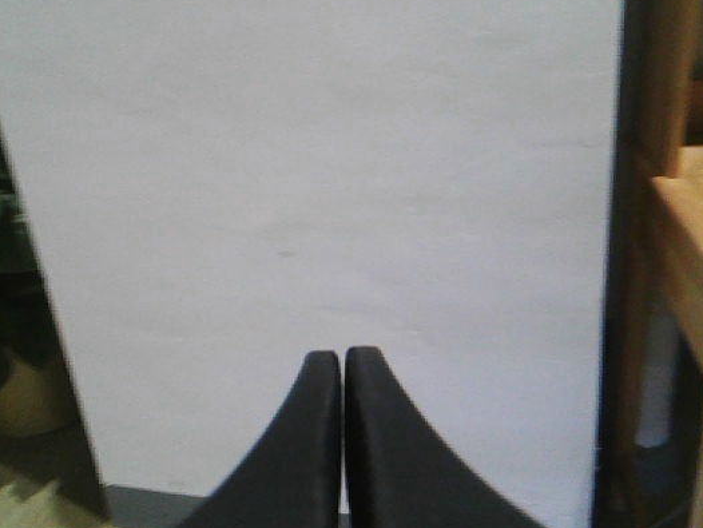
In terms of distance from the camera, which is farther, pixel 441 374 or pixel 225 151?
pixel 441 374

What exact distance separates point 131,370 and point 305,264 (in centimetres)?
28.2

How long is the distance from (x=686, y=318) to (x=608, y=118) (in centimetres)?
25.0

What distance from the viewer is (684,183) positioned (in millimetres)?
810

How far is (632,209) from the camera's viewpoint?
0.967 m

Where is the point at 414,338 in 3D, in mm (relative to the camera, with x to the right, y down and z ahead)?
(95, 111, 1000)

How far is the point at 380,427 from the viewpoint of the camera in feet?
0.300

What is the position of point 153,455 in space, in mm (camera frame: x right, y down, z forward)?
(-285, 274, 973)

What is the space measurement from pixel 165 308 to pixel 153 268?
0.057 m

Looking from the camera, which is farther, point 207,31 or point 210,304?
point 210,304

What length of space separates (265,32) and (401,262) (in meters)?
0.364

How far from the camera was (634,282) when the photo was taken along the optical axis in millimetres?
1018

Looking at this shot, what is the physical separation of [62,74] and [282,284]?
436 mm

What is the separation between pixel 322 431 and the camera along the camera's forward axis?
0.294 feet

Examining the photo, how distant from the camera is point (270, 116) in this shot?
0.893 m

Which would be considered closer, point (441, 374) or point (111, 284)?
point (111, 284)

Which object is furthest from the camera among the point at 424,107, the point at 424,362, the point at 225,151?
the point at 424,362

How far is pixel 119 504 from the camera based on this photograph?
3.387ft

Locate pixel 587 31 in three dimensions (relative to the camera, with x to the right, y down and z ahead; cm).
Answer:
(27.3, -27.0, 76.9)

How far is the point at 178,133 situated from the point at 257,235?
185 mm

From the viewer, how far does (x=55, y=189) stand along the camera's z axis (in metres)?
0.813

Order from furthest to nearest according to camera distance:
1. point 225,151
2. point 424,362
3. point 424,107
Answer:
1. point 424,362
2. point 225,151
3. point 424,107

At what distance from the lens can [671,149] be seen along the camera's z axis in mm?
815
